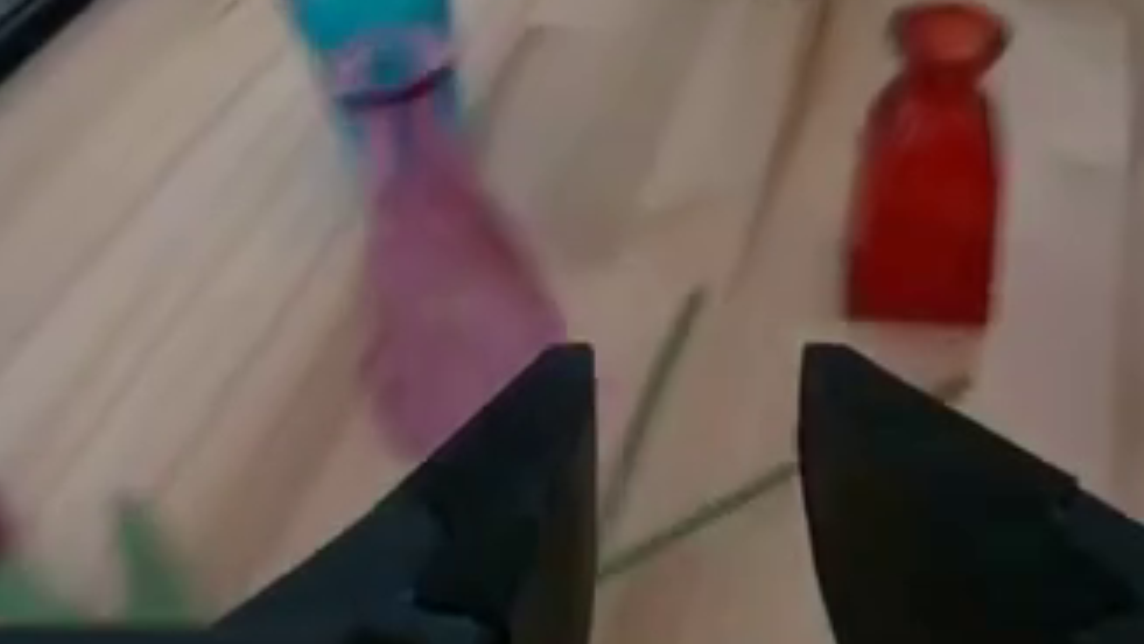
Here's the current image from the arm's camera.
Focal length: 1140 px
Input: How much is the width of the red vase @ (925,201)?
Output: 1.7 in
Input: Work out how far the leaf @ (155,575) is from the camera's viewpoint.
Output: 14.0 in
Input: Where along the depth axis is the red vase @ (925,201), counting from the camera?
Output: 14.7 in
